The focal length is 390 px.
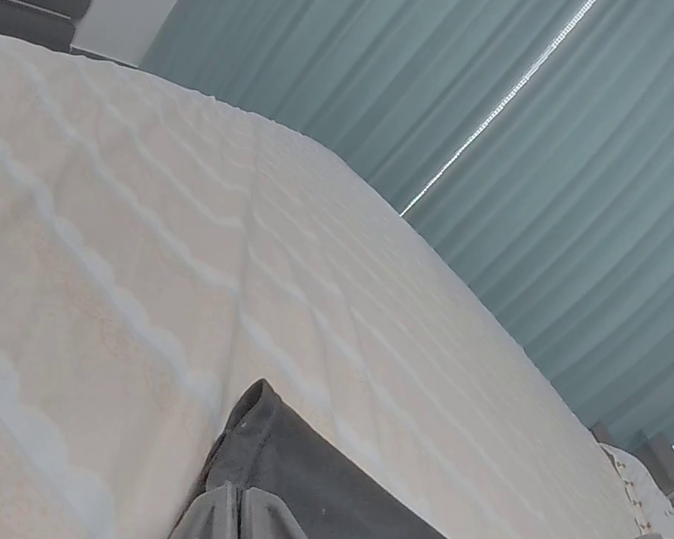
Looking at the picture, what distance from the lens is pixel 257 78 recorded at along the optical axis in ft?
5.831

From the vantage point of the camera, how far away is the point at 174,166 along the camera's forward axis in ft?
1.113

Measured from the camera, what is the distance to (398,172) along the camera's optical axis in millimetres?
1666

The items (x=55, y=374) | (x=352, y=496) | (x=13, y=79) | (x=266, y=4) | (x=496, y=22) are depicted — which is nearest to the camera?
(x=55, y=374)

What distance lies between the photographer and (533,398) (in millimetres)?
807

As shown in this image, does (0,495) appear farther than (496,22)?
No

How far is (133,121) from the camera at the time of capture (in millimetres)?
339

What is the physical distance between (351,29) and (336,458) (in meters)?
1.863

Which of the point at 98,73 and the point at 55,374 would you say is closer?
the point at 55,374

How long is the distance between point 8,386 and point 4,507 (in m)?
0.044

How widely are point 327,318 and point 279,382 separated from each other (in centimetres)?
11.6

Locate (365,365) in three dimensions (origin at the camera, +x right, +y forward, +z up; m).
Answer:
(0.025, 0.322, -0.079)

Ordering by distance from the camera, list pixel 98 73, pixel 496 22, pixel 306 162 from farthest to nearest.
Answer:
pixel 496 22 → pixel 306 162 → pixel 98 73

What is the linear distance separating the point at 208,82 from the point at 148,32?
0.617 metres

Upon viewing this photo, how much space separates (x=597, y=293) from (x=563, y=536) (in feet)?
4.693

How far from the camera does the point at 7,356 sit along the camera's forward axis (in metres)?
0.107

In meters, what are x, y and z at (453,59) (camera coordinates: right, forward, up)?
(0.518, 1.559, 0.869)

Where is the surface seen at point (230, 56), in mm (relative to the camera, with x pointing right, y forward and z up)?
(-491, 1809, 1096)

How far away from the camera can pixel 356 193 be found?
3.264 ft

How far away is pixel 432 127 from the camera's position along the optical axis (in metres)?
1.619

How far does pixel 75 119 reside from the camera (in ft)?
0.866

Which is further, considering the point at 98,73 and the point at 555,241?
the point at 555,241

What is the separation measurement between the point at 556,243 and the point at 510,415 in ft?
4.082
